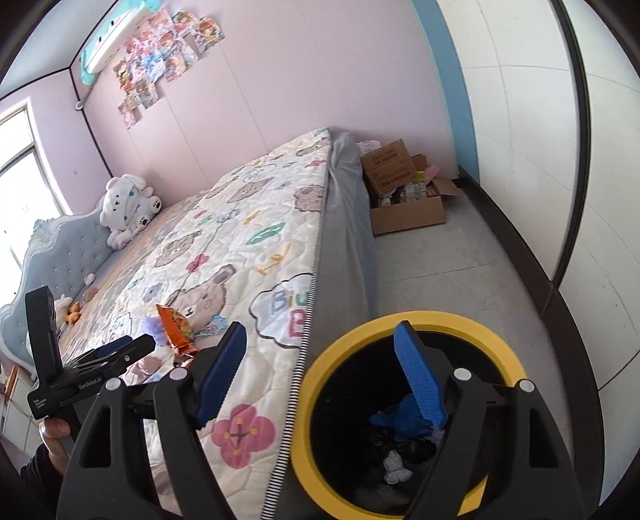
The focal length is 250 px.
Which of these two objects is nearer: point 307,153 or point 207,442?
point 207,442

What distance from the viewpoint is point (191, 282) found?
0.543 m

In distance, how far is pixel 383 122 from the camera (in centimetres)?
132.7

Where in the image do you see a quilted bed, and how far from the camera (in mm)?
(248, 223), 692 mm

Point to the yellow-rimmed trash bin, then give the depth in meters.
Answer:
(496, 340), 0.224 meters

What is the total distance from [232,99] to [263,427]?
1780 millimetres

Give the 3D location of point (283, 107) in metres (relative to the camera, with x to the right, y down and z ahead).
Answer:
(-0.248, -0.979, 1.355)

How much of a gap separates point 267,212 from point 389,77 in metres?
1.183

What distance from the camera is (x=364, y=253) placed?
2.394ft

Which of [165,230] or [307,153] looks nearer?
[307,153]

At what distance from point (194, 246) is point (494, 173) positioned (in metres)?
1.259

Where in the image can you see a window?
(24,168)

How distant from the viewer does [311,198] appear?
0.655 m

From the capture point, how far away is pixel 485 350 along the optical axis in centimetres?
23.3

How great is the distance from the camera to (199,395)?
0.066 meters

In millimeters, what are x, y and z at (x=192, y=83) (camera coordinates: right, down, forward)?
(-926, -1270, 1242)

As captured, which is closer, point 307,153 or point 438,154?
point 307,153

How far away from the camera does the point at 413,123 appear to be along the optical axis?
1.292m

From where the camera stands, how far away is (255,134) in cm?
149.7

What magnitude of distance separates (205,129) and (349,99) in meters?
1.056
